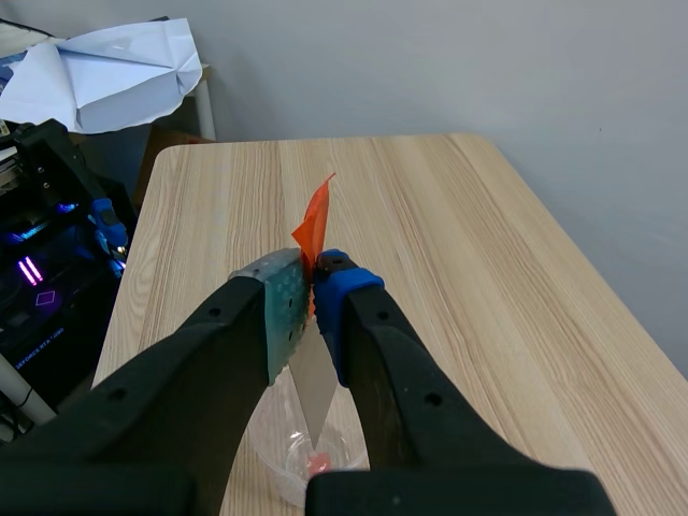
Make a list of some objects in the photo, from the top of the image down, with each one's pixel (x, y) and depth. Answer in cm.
white paper sheet: [113, 79]; 73.1 cm
clear plastic cup: [277, 429]; 38.0 cm
red candy: [320, 462]; 35.9 cm

